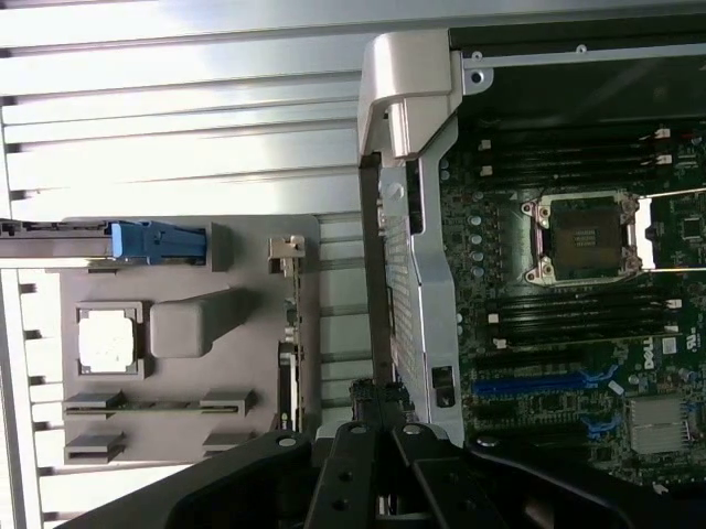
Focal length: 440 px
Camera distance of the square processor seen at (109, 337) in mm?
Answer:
349
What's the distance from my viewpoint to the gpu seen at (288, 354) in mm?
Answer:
296
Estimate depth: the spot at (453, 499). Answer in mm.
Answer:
78
